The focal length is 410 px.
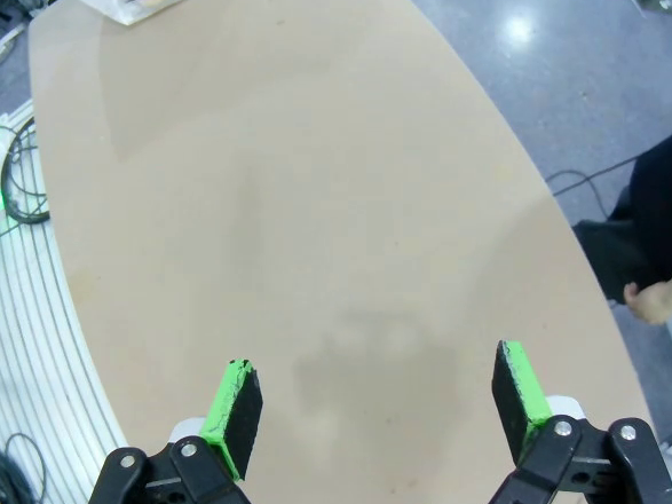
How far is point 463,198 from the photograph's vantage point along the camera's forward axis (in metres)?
0.468

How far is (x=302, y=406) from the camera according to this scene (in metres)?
0.424

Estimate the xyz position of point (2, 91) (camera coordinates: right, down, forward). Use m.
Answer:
(-1.693, -0.839, 1.500)

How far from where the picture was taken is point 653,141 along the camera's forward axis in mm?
1370

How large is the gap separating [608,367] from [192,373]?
1.642ft

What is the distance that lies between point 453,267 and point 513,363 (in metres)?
0.354

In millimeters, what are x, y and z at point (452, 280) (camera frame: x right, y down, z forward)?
(130, 31, 448)

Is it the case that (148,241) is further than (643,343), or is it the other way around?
(643,343)

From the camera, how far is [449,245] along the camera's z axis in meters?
0.457

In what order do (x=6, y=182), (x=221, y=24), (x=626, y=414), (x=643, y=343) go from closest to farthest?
1. (x=626, y=414)
2. (x=221, y=24)
3. (x=6, y=182)
4. (x=643, y=343)

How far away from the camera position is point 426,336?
1.431 feet

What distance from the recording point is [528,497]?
6.2cm

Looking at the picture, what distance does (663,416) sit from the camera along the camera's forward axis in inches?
45.21

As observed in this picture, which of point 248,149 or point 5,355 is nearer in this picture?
point 248,149

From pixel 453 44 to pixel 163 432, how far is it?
1.605m

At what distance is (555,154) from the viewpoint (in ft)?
4.454

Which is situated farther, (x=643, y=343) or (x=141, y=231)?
(x=643, y=343)

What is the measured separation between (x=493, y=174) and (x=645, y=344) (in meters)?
1.278

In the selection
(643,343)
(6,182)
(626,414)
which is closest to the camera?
(626,414)

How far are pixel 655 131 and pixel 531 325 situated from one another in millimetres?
1634

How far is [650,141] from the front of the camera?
1.369m

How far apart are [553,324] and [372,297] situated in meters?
0.219

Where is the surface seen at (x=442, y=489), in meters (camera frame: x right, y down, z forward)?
(0.120, 0.265, 0.401)
